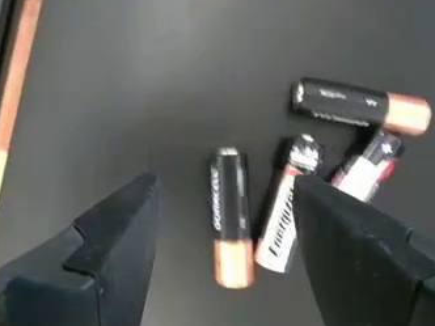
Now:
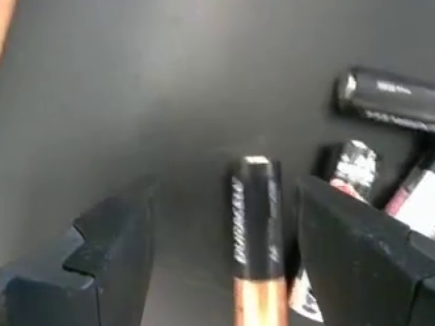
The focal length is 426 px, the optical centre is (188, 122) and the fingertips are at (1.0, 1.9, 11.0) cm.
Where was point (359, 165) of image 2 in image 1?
[306, 154]
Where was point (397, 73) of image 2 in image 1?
[336, 83]
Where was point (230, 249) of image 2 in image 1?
[210, 219]
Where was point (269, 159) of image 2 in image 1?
[238, 151]
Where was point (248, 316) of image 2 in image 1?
[224, 268]
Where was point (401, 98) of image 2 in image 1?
[339, 102]
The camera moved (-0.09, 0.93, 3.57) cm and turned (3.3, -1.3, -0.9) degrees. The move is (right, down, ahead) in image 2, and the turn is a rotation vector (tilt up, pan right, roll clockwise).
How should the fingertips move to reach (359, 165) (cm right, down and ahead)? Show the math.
Match in image 1: (306, 154)
Lens distortion: small
Without the rotation = (306, 154) rotated by (-3.3, 1.3, 0.9) degrees = (317, 181)
Shift in x = 317 - 359 = -42 px
Pixels from centre = 317 - 188 = 129 px
Depth = (focal length * move right - pixels from centre * move ahead) / shift = (426 * (-0.09) - 129 * 3.57) / (-42) = (-38.34 - 460.53) / (-42) = -498.87 / (-42) = 11.9 cm
Right of the camera = (x - centre x) * depth / focal length = (359 - 188) * 11.9 / 426 = 4.8 cm
Down from the camera = (y - centre y) * depth / focal length = (165 - 122) * 11.9 / 426 = 1.2 cm
From the fingertips = (right, down, depth) - fingertips = (4.8, 1.2, 11.9) - (1.0, 1.9, 11.0) = (3.8, -0.7, 0.9) cm
Is that point where the fingertips would close? maybe
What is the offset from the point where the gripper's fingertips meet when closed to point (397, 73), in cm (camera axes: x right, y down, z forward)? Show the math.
Match in image 1: (336, 83)
Lens distortion: small
Without the rotation = (336, 83) rotated by (-3.3, 1.3, 0.9) degrees = (347, 110)
Shift in x = 347 - 397 = -50 px
Pixels from centre = 347 - 188 = 159 px
Depth = (focal length * move right - pixels from centre * move ahead) / shift = (426 * (-0.09) - 159 * 3.57) / (-50) = (-38.34 - 567.63) / (-50) = -605.97 / (-50) = 12.1 cm
Right of the camera = (x - centre x) * depth / focal length = (397 - 188) * 12.1 / 426 = 5.9 cm
Down from the camera = (y - centre y) * depth / focal length = (73 - 122) * 12.1 / 426 = -1.4 cm
From the fingertips = (right, down, depth) - fingertips = (5.9, -1.4, 12.1) - (1.0, 1.9, 11.0) = (4.9, -3.3, 1.1) cm
Is that point where the fingertips would close? no
